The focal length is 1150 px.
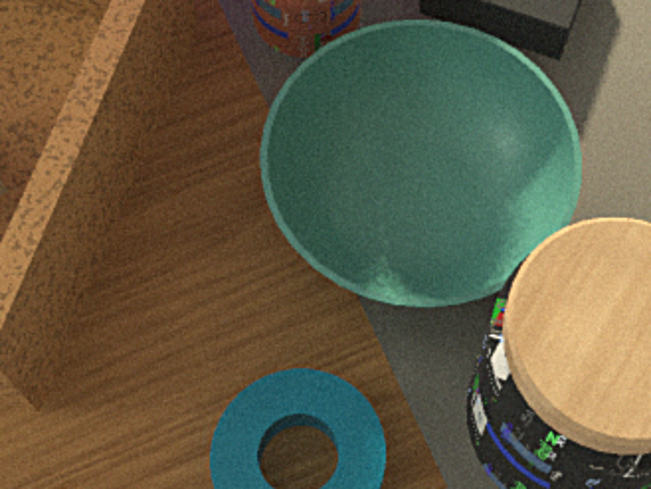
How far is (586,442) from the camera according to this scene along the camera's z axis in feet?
1.213

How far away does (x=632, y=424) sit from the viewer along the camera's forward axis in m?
0.363

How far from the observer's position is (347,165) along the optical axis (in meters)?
0.527

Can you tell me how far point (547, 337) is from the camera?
1.229ft

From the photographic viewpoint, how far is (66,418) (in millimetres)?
490

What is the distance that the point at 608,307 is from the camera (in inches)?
14.88

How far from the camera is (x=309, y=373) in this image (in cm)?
47.5

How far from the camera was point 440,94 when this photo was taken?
0.530 m
